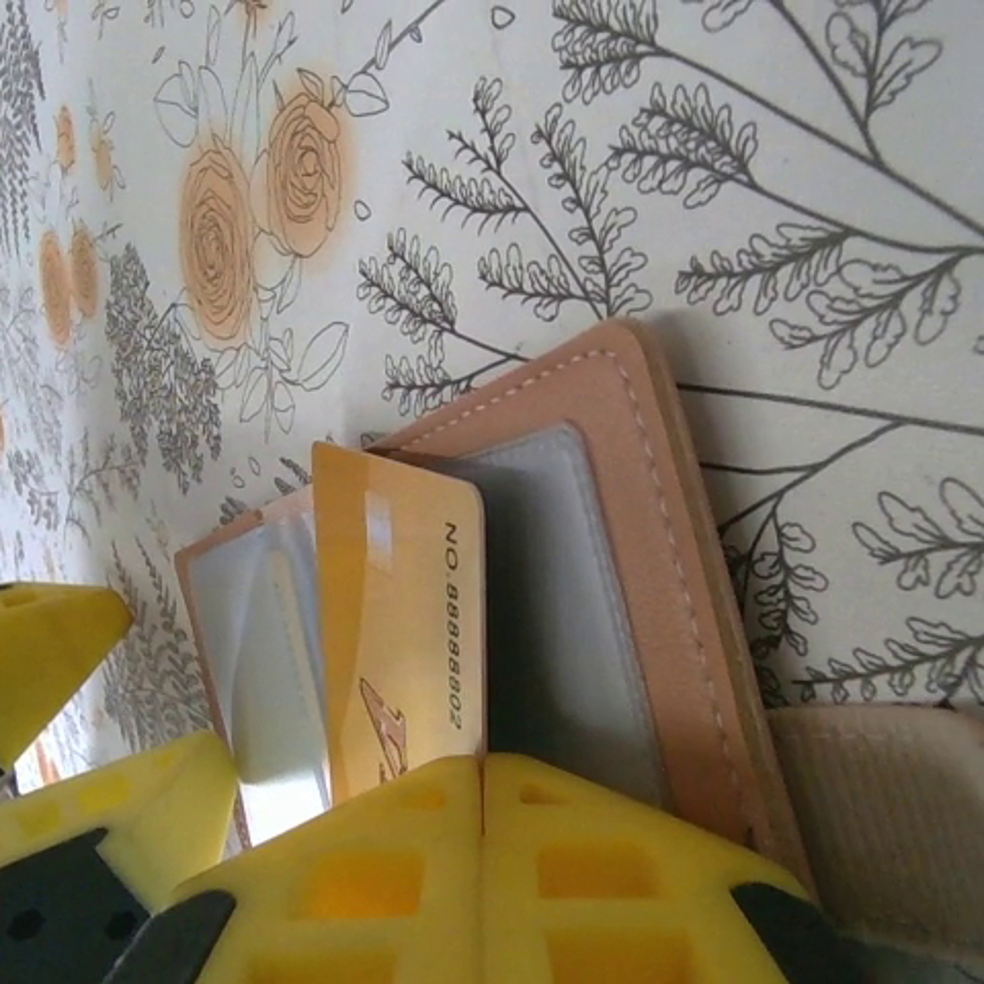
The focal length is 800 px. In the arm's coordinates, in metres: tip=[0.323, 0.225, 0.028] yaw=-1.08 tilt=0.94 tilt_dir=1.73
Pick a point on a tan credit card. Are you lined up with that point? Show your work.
Tan credit card: at (398, 527)
Spot straight below the gripper: (579, 753)
Gap right in the image ≈ -0.020 m
Gap up in the image ≈ 0.028 m
Image right, in the arm's axes = (cos(yaw), sin(yaw)) = (cos(-1.08), sin(-1.08)) = (0.471, -0.882)
Image up, in the arm's axes = (-sin(yaw), cos(yaw)) = (0.882, 0.471)
Move = gap right * image right + gap up * image up = -0.020 * (0.471, -0.882) + 0.028 * (0.882, 0.471) = (0.015, 0.031) m
Goal = tip + move = (0.323, 0.225) + (0.015, 0.031) = (0.338, 0.256) m
Distance to move = sqrt(0.015^2 + 0.031^2) = 0.034 m
Lined up (within 0.02 m)? 0.034 >= 0.02, so no
